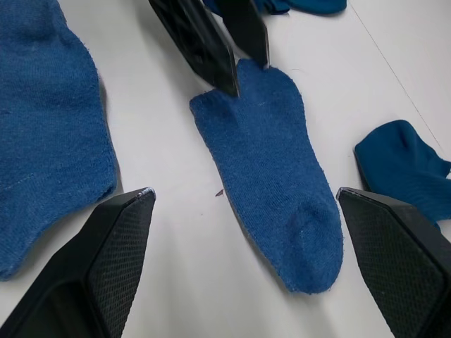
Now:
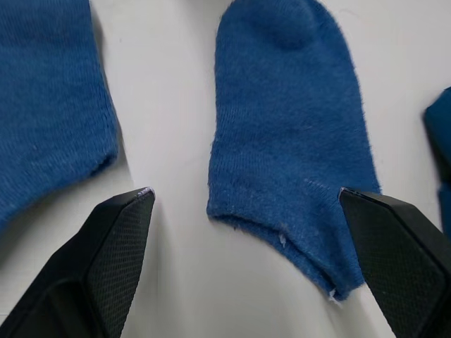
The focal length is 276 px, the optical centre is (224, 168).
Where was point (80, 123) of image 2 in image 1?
[90, 164]
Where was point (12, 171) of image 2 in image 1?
[44, 198]
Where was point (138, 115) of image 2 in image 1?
[131, 156]
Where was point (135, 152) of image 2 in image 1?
[129, 183]
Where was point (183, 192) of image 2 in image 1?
[163, 212]
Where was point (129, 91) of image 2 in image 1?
[125, 138]
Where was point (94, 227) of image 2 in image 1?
on the gripper
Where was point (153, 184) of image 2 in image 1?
hidden
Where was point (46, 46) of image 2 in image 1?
[67, 109]
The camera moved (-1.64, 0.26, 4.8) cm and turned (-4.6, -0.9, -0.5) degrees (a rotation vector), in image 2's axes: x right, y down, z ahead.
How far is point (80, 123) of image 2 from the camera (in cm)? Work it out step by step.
Same point in image 1: (90, 164)
Lens distortion: small
Without the rotation = (90, 164) rotated by (4.6, 0.9, 0.5) degrees = (95, 141)
Shift in y = 141 - 123 = 18 px
Pixels from centre = 141 - 168 = -27 px
Depth = (focal length * move down - pixels from centre * move ahead) / shift = (276 * 0.26 - (-27) * 4.8) / 18 = (71.76 - (-129.6)) / 18 = 201.36 / 18 = 11.2 cm
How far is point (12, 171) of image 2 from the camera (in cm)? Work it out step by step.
Same point in image 1: (44, 198)
Lens distortion: small
Without the rotation = (44, 198) rotated by (4.6, 0.9, 0.5) degrees = (51, 174)
Shift in x = 51 - 12 = 39 px
Pixels from centre = 51 - 224 = -173 px
Depth = (focal length * move right - pixels from centre * move ahead) / shift = (276 * (-1.64) - (-173) * 4.8) / 39 = (-452.64 - (-830.4)) / 39 = 377.76 / 39 = 9.7 cm
